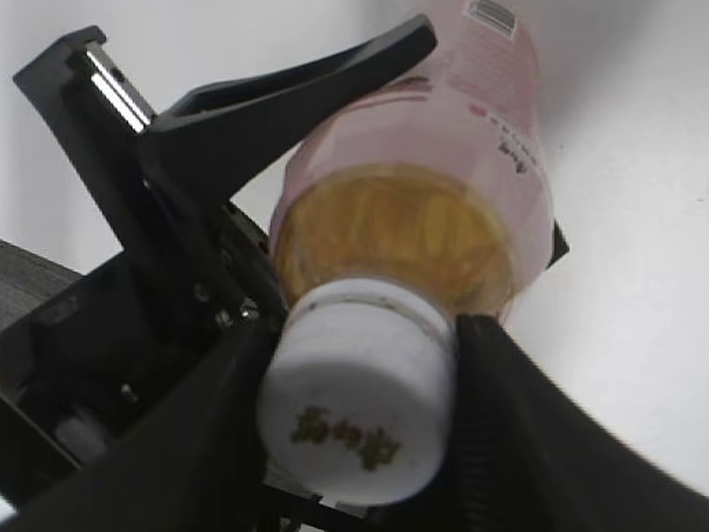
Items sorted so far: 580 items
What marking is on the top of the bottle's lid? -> It has a short row of brownish-gold printed characters.
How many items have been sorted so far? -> 580 items
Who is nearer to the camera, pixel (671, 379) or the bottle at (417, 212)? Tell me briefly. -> The bottle at (417, 212), it seems.
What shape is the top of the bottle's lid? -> It is round.
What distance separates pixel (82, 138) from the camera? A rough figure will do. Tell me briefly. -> Somewhere near 6 inches.
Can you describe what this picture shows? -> A black robot gripper is around a pink-labelled bottle with amber contents and a white lid, above a pale surface.
